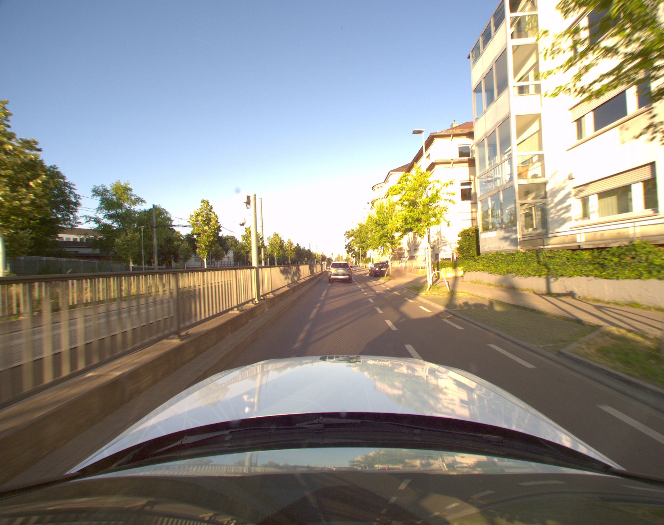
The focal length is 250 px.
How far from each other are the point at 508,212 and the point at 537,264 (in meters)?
5.16

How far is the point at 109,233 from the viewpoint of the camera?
189ft

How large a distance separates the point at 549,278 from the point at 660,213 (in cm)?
304

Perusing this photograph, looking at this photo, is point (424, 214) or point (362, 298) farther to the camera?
point (424, 214)

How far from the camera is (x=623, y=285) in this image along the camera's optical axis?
20.5 feet

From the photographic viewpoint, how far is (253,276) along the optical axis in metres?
6.94

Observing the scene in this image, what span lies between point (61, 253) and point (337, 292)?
203ft

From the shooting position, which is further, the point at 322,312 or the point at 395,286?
the point at 395,286

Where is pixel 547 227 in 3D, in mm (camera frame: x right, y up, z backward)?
(9071, 1420, -10685)

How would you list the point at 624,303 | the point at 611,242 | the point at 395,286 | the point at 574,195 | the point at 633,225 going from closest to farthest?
the point at 624,303 → the point at 611,242 → the point at 633,225 → the point at 574,195 → the point at 395,286

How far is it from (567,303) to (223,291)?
29.0ft

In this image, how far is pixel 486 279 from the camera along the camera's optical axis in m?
12.2

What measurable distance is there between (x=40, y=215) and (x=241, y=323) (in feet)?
25.4

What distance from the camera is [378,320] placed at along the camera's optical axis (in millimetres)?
6439

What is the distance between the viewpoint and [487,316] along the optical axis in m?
6.39

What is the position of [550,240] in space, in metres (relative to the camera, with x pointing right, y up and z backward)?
(7.84, 0.75, -9.12)

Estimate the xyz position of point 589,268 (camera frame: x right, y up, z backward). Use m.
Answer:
(7.35, -0.22, -7.22)

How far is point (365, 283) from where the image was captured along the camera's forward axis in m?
18.4

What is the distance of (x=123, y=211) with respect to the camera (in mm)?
57541

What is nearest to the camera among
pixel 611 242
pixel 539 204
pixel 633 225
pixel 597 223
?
pixel 611 242

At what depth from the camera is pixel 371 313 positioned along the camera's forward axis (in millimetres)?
7340

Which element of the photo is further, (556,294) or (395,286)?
(395,286)

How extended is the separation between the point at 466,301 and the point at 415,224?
15.7ft
